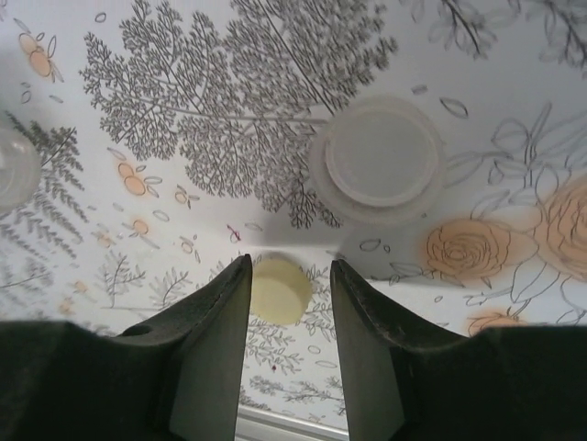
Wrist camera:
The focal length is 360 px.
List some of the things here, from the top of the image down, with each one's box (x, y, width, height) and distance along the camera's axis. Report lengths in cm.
- yellow round object: [19, 33, 20, 22], 14.3 cm
- yellow round object: [29, 49, 23, 28], 14.6 cm
- clear plastic container: [309, 96, 136, 130], 11.8 cm
- clear plastic container: [0, 128, 41, 86], 14.7 cm
- yellow round object: [118, 163, 16, 15], 16.2 cm
- yellow round object: [124, 176, 22, 20], 16.5 cm
- yellow round object: [175, 191, 12, 13], 15.9 cm
- yellow round object: [133, 220, 16, 15], 17.9 cm
- yellow round object: [251, 259, 62, 66], 14.5 cm

